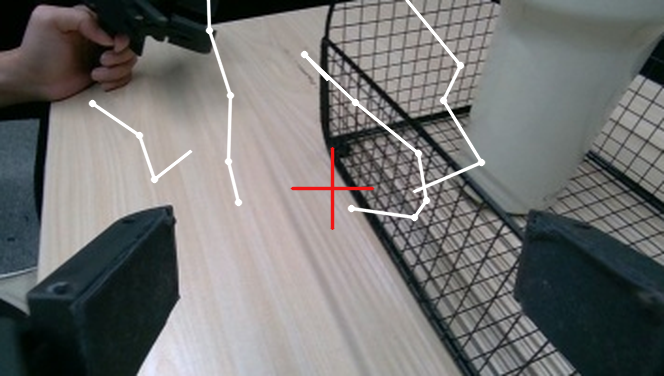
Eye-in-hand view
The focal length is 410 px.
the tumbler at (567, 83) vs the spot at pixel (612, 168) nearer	tumbler at (567, 83)
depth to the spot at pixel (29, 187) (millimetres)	1232
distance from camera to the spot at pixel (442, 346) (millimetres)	233
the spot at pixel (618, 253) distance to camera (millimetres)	76
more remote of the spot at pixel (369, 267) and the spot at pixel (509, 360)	spot at pixel (369, 267)
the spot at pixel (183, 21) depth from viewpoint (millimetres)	359
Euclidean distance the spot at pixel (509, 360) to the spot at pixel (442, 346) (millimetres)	35
